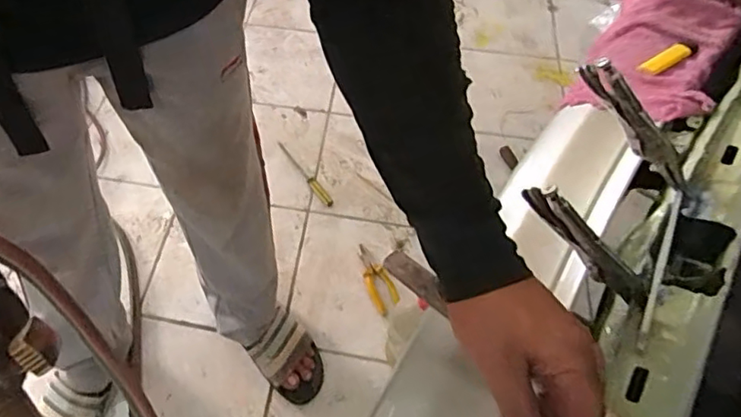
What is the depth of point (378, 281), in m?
1.179
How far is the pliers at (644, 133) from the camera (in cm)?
52.3
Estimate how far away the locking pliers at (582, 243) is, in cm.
46.7
